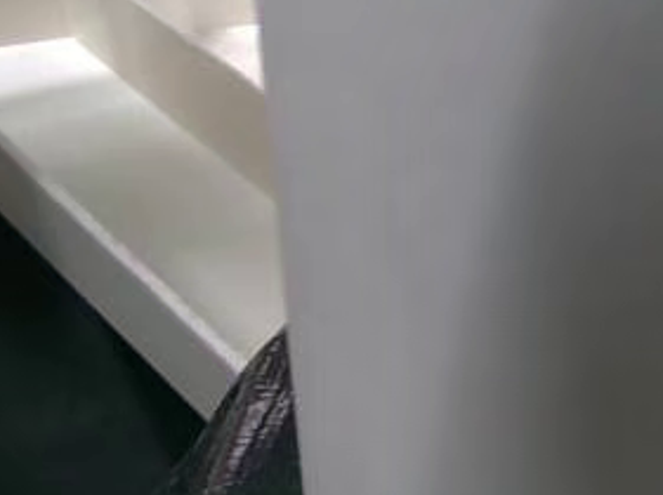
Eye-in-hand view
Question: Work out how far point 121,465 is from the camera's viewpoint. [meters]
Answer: 0.189

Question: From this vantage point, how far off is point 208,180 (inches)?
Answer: 9.9

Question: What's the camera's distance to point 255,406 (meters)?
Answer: 0.070

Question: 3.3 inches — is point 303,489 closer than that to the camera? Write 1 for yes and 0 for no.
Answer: 1

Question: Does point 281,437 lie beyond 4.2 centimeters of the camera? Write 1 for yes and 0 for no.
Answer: 1

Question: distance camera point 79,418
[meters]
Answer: 0.198

